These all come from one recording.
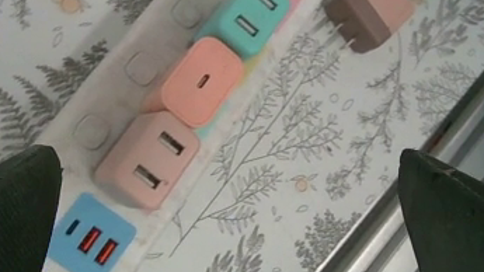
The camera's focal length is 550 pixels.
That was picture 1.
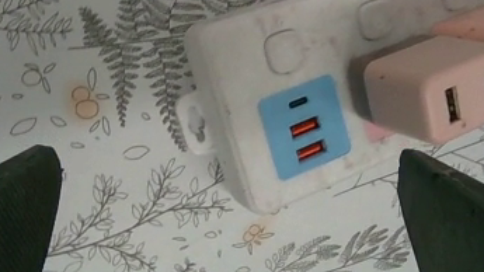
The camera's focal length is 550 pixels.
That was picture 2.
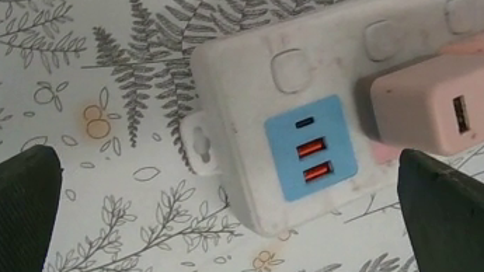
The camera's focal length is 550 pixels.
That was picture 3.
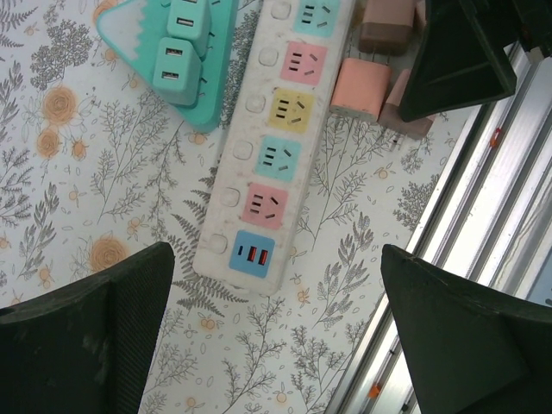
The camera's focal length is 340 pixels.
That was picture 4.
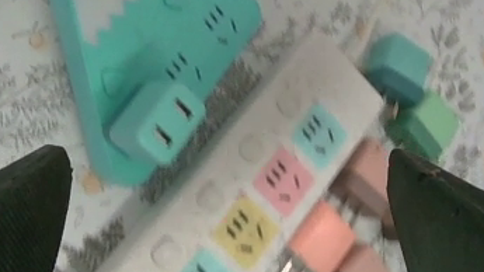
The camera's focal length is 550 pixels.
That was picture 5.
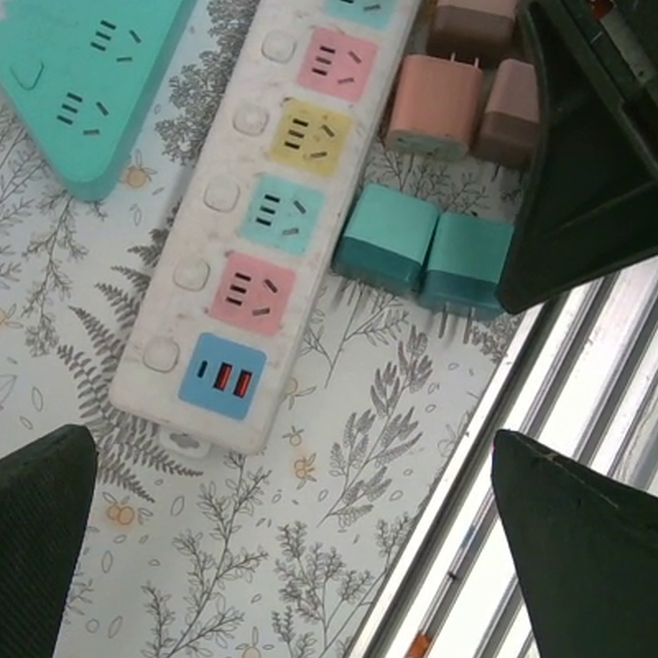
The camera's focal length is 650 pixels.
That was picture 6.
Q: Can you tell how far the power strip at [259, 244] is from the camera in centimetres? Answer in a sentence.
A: The depth is 31.3 cm.
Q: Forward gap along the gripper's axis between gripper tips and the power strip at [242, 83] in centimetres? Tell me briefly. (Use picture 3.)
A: Roughly 5.1 cm.
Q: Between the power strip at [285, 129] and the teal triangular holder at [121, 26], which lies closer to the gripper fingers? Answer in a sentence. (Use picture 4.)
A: The power strip is nearest.
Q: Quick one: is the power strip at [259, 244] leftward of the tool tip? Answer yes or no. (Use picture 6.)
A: yes
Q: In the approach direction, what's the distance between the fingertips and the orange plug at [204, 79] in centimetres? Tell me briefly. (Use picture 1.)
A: 8.7 cm more.
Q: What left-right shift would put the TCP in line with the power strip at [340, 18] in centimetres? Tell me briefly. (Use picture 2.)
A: Should be 4.4 cm right.
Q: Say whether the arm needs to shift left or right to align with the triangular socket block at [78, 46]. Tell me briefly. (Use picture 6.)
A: Left, that's it.
